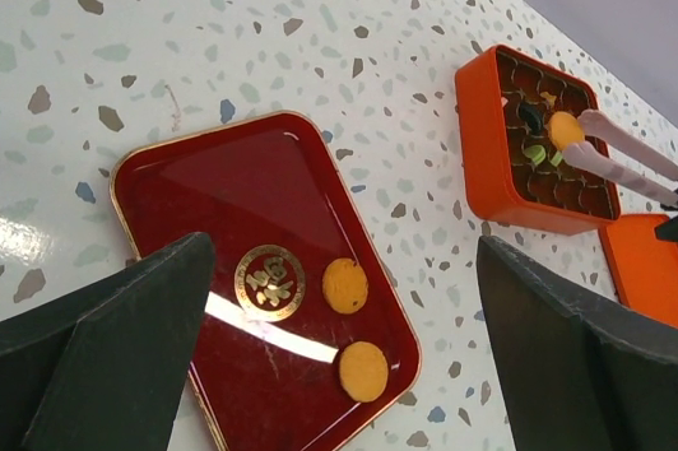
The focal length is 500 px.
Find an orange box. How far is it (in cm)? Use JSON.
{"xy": [583, 204], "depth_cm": 56.0}
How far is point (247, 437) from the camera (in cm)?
32.0
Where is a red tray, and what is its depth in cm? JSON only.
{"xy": [256, 185], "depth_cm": 38.7}
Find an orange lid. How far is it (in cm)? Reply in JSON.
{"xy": [653, 272], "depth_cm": 65.8}
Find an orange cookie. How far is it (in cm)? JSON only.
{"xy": [361, 367], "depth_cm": 37.2}
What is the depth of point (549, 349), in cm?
9.0
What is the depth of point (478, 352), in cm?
45.3
